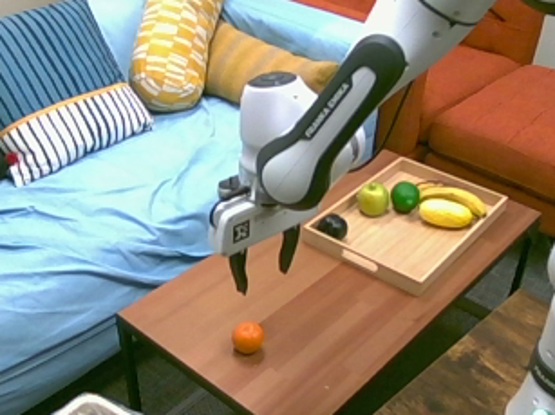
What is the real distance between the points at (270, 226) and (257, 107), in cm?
20.4
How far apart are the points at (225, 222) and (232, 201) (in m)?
0.04
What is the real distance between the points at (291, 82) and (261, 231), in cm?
23.7
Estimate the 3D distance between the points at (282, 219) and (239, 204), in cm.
9.2
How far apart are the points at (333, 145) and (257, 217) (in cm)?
24.8
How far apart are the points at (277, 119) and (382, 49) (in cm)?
21.7
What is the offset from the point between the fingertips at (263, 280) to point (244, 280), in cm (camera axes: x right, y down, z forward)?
-2.8, -0.3, -5.0
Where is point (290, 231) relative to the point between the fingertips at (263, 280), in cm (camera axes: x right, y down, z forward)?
4.3, -8.0, -2.9
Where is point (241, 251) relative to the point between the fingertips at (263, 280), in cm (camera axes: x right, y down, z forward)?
-3.3, -5.0, -8.6
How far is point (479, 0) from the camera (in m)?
0.77
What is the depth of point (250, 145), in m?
1.00
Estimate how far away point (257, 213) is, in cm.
106.2
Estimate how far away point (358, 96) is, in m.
0.81
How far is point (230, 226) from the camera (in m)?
1.03
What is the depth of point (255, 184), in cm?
102.5
